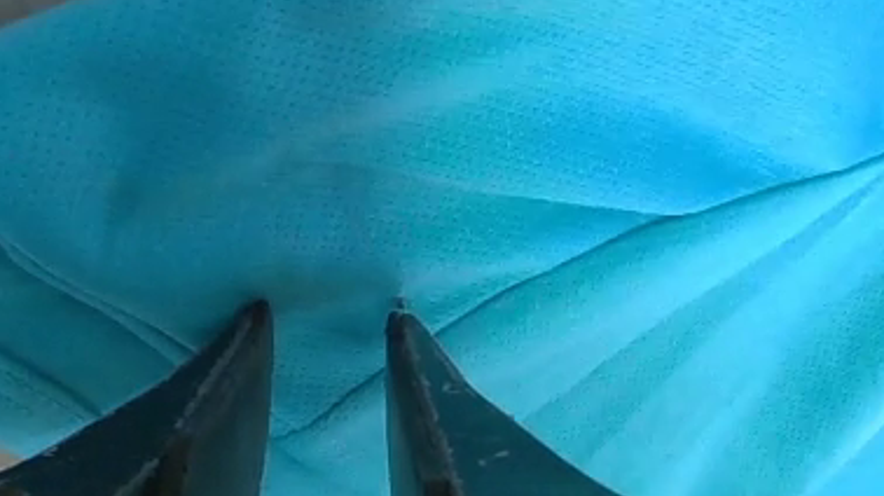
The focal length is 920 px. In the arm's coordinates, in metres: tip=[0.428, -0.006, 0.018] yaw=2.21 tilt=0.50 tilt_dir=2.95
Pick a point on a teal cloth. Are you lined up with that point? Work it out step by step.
Teal cloth: at (716, 134)
Going straight down, the gripper lands at: (325, 329)
Offset right in the picture: about 0.069 m
Offset up in the picture: about 0.026 m
Picture right, in the arm's axes = (cos(yaw), sin(yaw)) = (cos(2.21), sin(2.21)) = (-0.597, 0.803)
Picture up, in the arm's axes = (-sin(yaw), cos(yaw)) = (-0.803, -0.597)
Move = offset right * picture right + offset up * picture up = 0.069 * (-0.597, 0.803) + 0.026 * (-0.803, -0.597) = (-0.062, 0.040) m
New position = tip + move = (0.428, -0.006) + (-0.062, 0.040) = (0.366, 0.034) m
Distance to move = sqrt((-0.062)^2 + 0.040^2) = 0.074 m
Lined up (within 0.02 m)? 0.074 >= 0.02, so no
